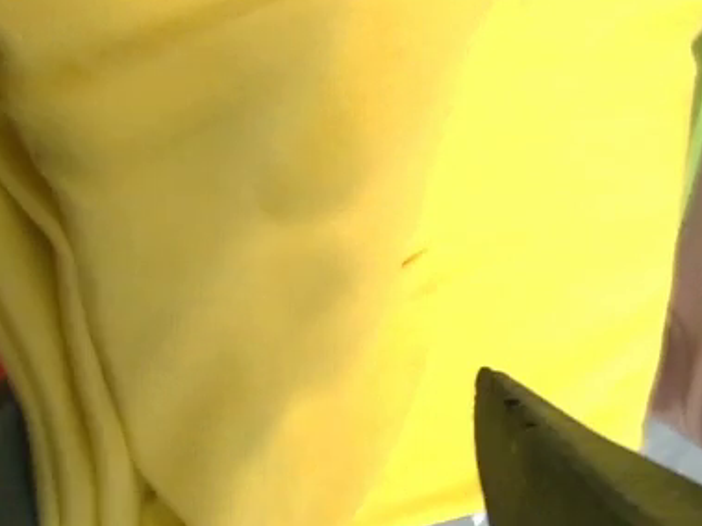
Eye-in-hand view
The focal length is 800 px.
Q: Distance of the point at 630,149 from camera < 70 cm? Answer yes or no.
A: yes
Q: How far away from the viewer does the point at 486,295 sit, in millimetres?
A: 268 mm
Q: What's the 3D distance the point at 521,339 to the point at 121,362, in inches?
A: 7 in
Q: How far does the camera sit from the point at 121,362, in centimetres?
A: 12 cm
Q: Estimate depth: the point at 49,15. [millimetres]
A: 108 mm
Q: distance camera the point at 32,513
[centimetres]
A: 13 cm
